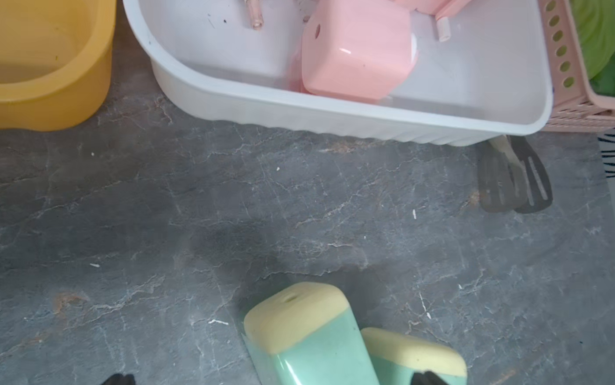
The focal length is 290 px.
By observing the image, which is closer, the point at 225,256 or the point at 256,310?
the point at 256,310

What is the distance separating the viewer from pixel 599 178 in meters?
0.45

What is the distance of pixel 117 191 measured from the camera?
0.19 metres

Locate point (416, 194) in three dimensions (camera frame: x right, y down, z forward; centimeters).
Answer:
(10.6, 0.3, 31.0)

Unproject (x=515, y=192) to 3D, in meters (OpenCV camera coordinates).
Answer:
(0.202, 0.002, 0.320)

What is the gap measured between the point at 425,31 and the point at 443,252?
227 millimetres

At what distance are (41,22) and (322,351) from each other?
27.2 centimetres

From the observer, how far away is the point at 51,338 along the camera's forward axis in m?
0.16

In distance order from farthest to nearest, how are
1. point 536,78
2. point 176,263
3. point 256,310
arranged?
point 536,78
point 176,263
point 256,310

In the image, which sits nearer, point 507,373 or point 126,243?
point 126,243

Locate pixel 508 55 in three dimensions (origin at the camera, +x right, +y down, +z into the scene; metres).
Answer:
(0.197, -0.125, 0.333)

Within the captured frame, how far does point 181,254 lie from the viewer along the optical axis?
0.663 feet

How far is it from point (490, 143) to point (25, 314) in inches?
16.86

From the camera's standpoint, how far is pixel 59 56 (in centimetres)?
19.2

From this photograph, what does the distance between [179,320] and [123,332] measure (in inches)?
1.42

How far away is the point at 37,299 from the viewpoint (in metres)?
0.16

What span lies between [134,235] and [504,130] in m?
0.29

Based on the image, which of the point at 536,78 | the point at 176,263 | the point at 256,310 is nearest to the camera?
the point at 256,310

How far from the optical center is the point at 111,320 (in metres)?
0.17

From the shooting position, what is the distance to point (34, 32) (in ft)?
0.62

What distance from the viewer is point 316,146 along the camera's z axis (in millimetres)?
272

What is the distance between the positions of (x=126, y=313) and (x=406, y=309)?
0.23 m

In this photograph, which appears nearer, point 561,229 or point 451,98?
point 451,98
